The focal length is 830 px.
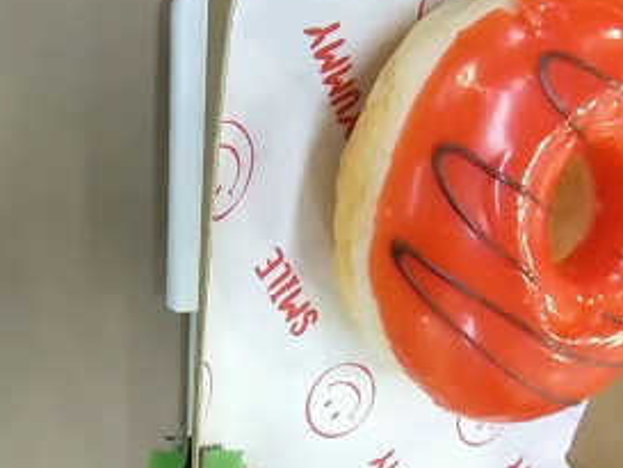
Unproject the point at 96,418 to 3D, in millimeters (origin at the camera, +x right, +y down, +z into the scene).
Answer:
(-105, 92, 391)

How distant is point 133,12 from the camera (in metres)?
0.382

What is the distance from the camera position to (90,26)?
0.372 m

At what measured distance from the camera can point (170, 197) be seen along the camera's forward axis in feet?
1.311

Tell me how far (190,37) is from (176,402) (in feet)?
0.599

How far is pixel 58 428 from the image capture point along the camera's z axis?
382mm

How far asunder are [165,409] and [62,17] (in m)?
0.201

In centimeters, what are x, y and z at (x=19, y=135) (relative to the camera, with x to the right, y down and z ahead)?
(-13.3, -4.6, 36.0)

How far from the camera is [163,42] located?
390 millimetres

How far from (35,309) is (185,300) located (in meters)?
0.072

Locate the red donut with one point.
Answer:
(548,224)

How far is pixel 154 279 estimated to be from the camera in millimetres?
400

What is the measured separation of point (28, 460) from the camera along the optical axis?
37.5 cm

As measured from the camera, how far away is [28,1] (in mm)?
356
